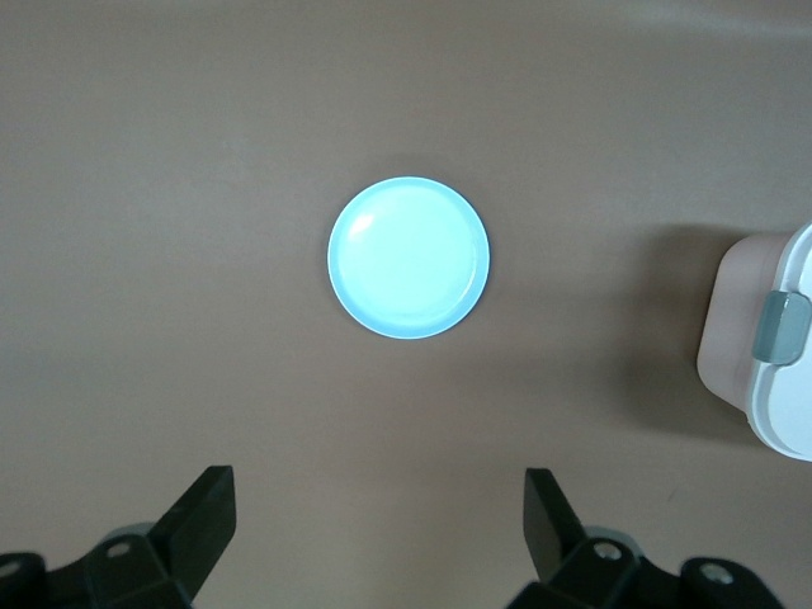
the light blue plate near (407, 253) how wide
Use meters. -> Approx. 0.186 m.
